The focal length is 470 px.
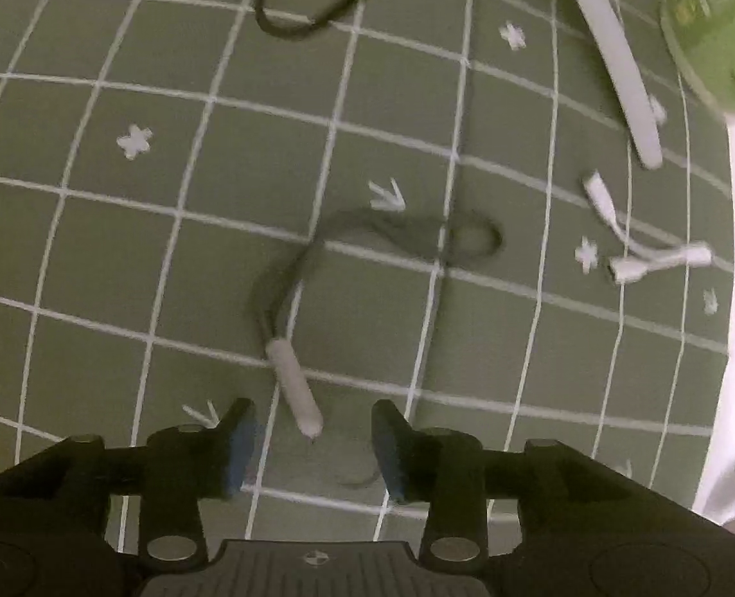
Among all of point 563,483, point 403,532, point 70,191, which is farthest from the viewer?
point 403,532

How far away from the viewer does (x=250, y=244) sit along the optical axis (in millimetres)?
171

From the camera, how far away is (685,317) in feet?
0.710

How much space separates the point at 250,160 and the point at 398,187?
0.189 ft

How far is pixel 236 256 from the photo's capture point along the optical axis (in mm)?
170

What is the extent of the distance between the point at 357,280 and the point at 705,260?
19.5 centimetres

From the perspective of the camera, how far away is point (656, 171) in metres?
0.217

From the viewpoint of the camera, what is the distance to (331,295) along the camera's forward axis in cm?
17.6

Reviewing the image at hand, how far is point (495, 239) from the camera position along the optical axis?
0.629 feet

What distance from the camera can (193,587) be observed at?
0.044 meters

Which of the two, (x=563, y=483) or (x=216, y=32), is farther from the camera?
(x=216, y=32)

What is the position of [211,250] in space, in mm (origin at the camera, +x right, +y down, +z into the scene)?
(-56, -17, 168)

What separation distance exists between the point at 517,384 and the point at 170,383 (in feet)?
0.447

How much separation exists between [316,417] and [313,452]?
14 millimetres

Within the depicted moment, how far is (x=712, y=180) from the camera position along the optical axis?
0.750 ft

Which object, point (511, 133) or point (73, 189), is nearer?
point (73, 189)

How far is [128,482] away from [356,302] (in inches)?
4.64

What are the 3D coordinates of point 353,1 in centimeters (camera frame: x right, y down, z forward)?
(-0.3, -13.1, 18.5)

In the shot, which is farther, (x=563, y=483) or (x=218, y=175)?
(x=218, y=175)

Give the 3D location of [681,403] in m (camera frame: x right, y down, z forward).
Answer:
(0.170, 0.055, 0.214)

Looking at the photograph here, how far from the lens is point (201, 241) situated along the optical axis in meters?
0.167

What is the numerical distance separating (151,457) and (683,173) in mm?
278

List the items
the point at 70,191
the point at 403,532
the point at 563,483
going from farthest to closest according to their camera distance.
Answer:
the point at 403,532 > the point at 70,191 > the point at 563,483
